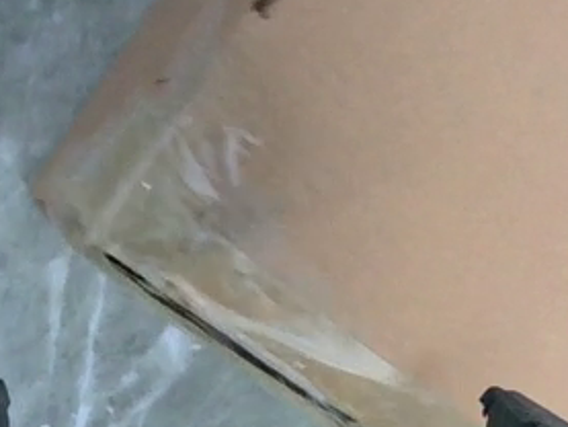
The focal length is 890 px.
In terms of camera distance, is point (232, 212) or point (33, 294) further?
point (33, 294)

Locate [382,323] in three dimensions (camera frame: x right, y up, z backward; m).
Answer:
(0.026, -0.029, -0.232)

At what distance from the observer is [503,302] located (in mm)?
252

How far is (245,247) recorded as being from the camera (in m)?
0.207

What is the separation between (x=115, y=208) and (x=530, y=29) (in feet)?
0.405

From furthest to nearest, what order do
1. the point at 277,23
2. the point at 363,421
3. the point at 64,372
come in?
the point at 64,372
the point at 363,421
the point at 277,23

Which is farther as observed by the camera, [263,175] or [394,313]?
[394,313]

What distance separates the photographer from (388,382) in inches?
9.28

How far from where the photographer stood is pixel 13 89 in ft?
0.784

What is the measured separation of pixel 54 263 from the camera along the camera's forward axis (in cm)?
25.1

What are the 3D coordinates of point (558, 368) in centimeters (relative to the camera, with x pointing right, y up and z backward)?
(8.4, -4.8, -26.7)

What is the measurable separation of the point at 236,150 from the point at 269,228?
0.81 inches

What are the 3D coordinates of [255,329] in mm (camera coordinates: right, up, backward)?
(-7, -28, -212)

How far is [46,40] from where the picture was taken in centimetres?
24.1

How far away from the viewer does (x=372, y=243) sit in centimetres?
22.7

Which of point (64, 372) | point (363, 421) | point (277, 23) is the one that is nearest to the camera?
point (277, 23)

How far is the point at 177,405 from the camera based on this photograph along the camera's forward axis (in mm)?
278

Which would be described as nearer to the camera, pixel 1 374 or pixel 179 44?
pixel 179 44

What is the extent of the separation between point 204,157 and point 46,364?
0.094 meters

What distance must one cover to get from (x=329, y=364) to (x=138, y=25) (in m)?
0.107

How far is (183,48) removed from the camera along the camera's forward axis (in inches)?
8.33

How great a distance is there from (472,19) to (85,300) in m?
0.132
